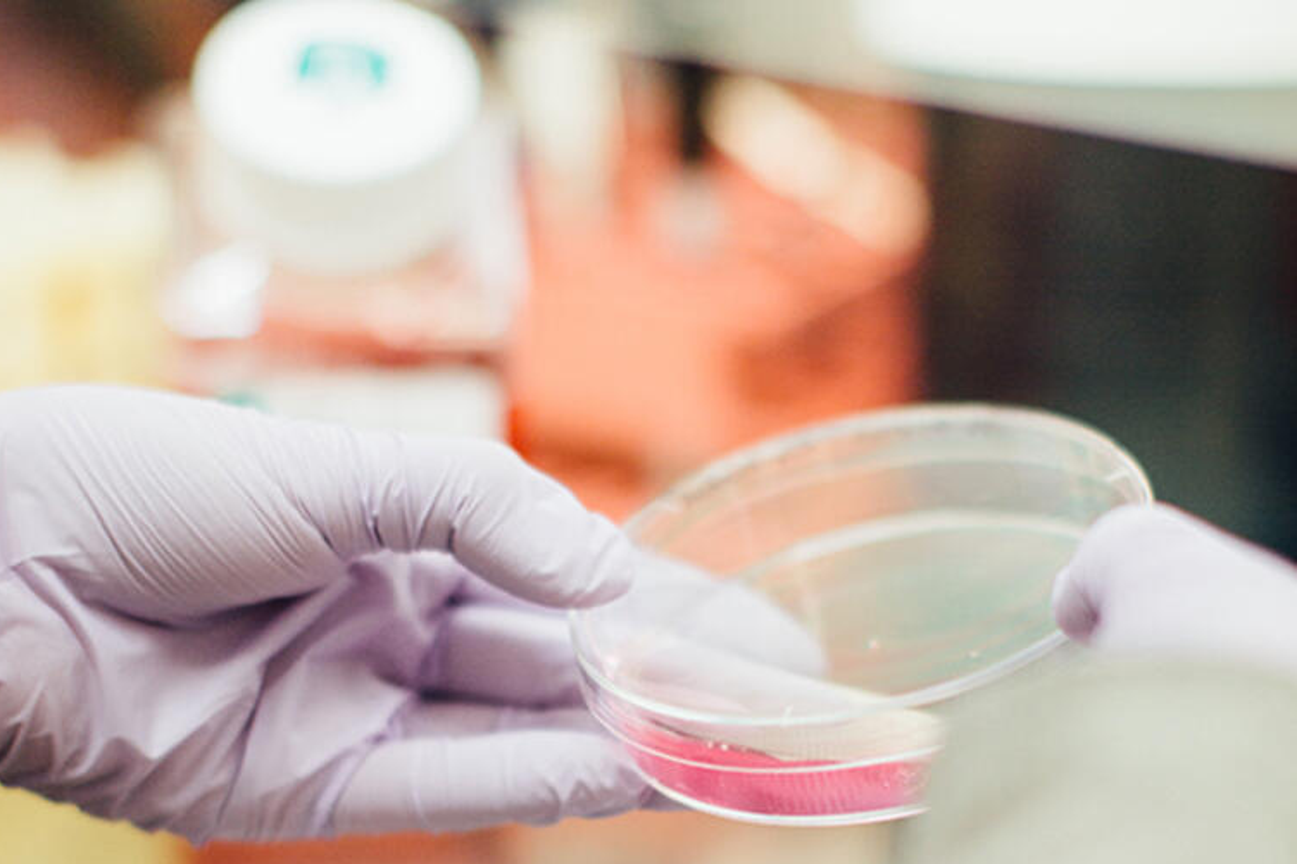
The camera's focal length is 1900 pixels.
[request] Give the depth of point <57, 411> relative to the camera. Answer in a sentence.
[reply] The camera is separated from point <57, 411> by 27.7 centimeters.
[request] The clear plastic petri dish at <840, 606> is how far from the camera? Answer in a sentence.
[reply] In camera coordinates, the clear plastic petri dish at <840, 606> has a depth of 33.0 centimeters.
[request] What's the depth to point <404, 482>? Answer in a sentence.
[reply] The camera depth at point <404, 482> is 27.1 centimeters.
[request] How far into the scene is point <1125, 554>, counting from the camera? Answer in a sentence.
[reply] From the lens, point <1125, 554> is about 24.5 centimeters away.
[request] Estimate how far from the lens point <183, 764> is. Answer in a sentence.
[reply] Measured from the camera, point <183, 764> is 27.9 centimeters away.
[request] distance between point <404, 482> and the clear plastic petri dish at <840, 606>? Answer in a sentence.
[reply] The distance from point <404, 482> to the clear plastic petri dish at <840, 606> is 9.6 centimeters.
